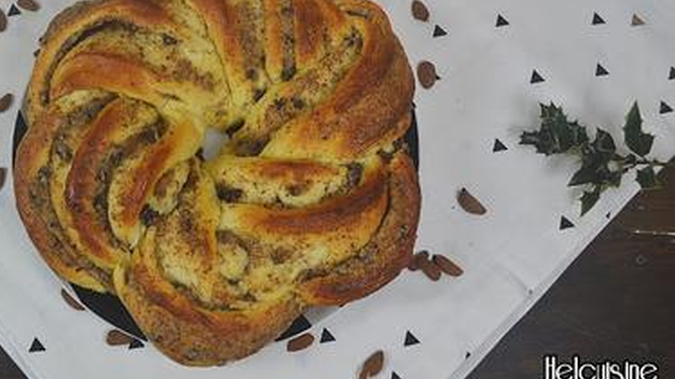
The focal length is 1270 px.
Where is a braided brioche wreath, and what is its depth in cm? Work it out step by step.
Location: (268, 174)
Edges: (15, 163), (405, 148)
Size in pixels = √((405 − 15)² + (163 − 148)²) = 390 px
True size ≈ 27.0 cm
Depth = focal length × true size / size in pixels = 1270 × 27.0 / 390 = 87.9 cm
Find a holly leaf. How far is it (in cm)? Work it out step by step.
Location: (636, 132)
Edges: (632, 105), (643, 156)
Size in pixels = √((643 − 632)² + (156 − 105)²) = 52 px
True size ≈ 4.0 cm
Depth = focal length × true size / size in pixels = 1270 × 4.0 / 52 = 97.7 cm
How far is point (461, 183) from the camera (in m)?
1.01
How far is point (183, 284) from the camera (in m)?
0.86
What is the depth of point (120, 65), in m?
0.87
